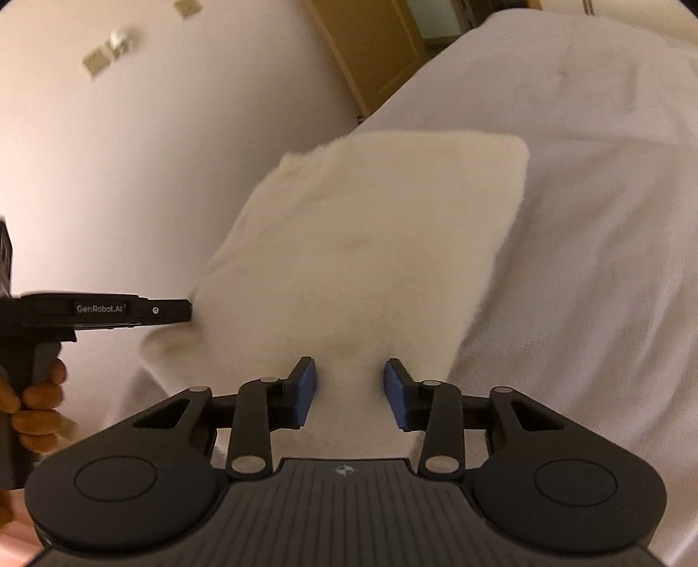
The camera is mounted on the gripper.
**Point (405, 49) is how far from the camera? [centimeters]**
148.3 centimeters

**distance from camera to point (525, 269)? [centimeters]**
22.2 centimeters

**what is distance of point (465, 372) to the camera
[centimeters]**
20.7 centimeters

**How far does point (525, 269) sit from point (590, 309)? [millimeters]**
61 millimeters

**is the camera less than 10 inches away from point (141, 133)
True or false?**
False

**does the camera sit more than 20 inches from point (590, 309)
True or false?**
False

